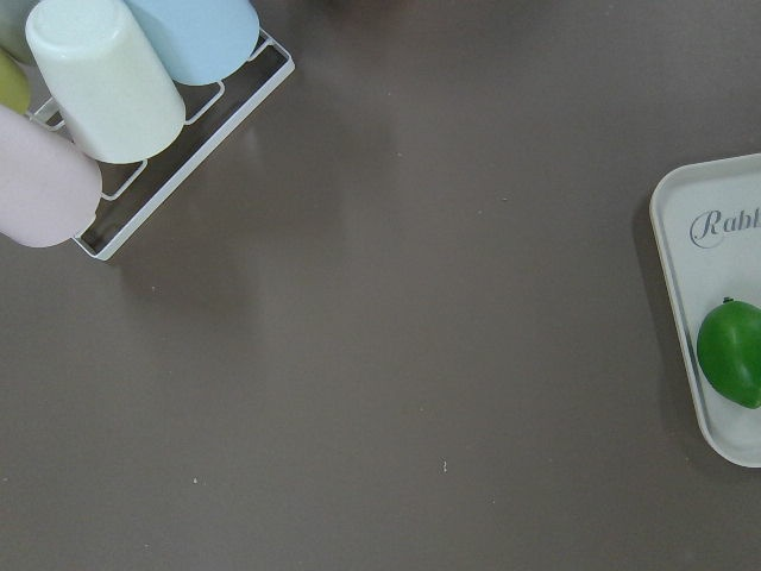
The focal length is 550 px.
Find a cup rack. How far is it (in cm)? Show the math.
Location: (168, 171)
Endpoints: (74, 241), (272, 39)
Size in the image = √((272 - 74)² + (241 - 39)²) = 283 px
Physical size ≈ 23.2 cm
Depth = focal length · physical size / size in the image = 550 · 23.2 / 283 = 45.1 cm
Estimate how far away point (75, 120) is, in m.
0.340
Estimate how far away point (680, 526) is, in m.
0.388
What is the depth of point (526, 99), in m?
0.442
